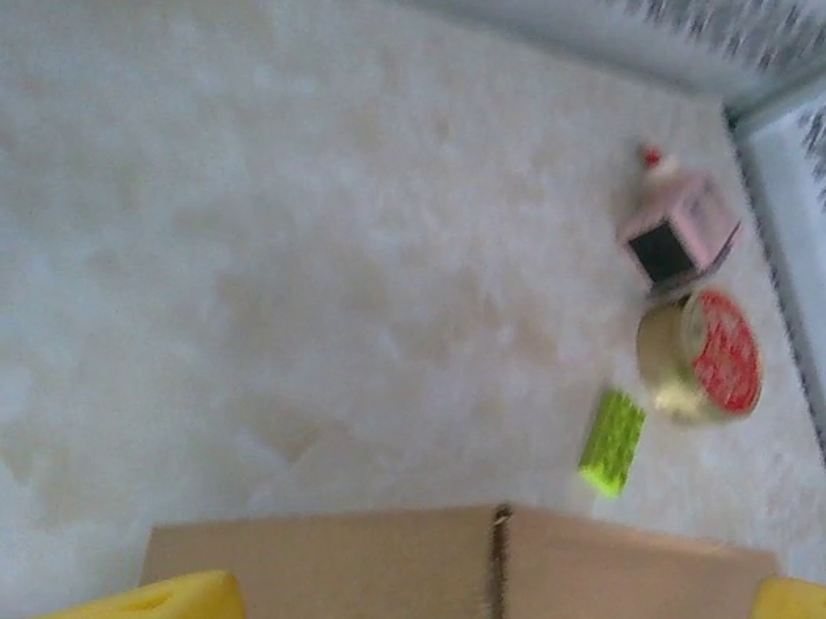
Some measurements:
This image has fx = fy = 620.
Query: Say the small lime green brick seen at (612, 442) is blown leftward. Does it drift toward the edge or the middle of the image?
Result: the middle
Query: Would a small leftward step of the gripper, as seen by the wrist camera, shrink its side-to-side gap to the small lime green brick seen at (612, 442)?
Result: no
